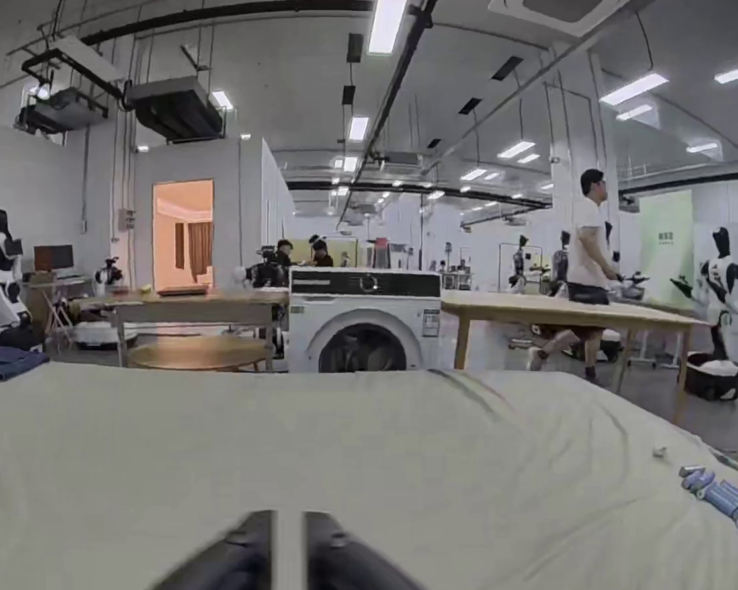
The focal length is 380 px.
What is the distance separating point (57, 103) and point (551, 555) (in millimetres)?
6413

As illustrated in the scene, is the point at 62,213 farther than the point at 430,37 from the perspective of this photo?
No

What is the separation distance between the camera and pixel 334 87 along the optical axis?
317.98 inches

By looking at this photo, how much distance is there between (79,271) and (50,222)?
100.6 cm

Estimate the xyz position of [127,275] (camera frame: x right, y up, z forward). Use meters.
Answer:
(-4.017, 0.453, 5.456)

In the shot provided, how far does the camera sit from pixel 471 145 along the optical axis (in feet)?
27.78

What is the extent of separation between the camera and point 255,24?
5.37 m

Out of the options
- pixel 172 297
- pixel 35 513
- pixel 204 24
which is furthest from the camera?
pixel 204 24

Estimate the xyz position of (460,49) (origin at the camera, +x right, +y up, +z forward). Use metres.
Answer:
(2.002, 4.801, 6.415)

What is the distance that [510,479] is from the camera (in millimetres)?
485

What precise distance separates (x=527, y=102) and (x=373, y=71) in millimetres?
3243

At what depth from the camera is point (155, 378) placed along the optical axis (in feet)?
2.72

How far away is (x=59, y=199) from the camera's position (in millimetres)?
4368

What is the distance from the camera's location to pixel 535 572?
297 mm

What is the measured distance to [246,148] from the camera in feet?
19.52

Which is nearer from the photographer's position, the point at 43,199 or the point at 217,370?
the point at 217,370

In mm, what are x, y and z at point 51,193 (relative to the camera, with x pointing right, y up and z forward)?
(-4665, 1780, 4200)

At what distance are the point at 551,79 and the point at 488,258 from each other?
387.2cm

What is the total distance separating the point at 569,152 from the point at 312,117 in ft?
18.88

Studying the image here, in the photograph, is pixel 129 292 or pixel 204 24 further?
pixel 204 24

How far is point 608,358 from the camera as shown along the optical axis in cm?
373.6

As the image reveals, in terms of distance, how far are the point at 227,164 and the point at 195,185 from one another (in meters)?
0.68

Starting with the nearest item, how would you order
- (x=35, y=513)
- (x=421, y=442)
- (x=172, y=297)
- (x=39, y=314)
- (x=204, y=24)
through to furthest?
(x=35, y=513), (x=421, y=442), (x=172, y=297), (x=39, y=314), (x=204, y=24)
